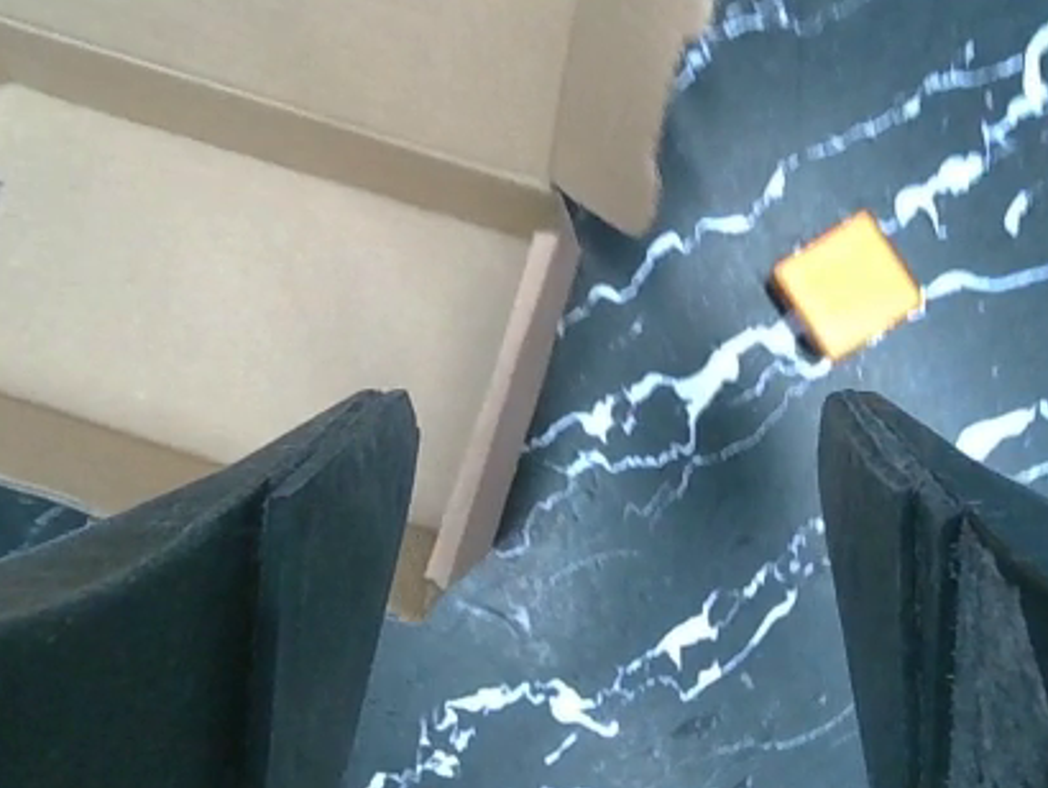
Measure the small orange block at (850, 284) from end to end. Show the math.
Physical size ≈ 3.0 cm
Edge pixels: (798, 318), (897, 255)
Size in the image = √((897 - 798)² + (318 - 255)²) = 117 px
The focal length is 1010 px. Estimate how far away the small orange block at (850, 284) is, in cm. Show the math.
Depth = focal length · physical size / size in the image = 1010 · 3.0 / 117 = 25.9 cm
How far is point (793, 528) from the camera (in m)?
0.283
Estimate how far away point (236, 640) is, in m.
0.097
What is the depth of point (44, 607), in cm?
6.8
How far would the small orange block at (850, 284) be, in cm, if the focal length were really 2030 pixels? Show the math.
Depth = focal length · physical size / size in the image = 2030 · 3.0 / 117 = 52.1 cm
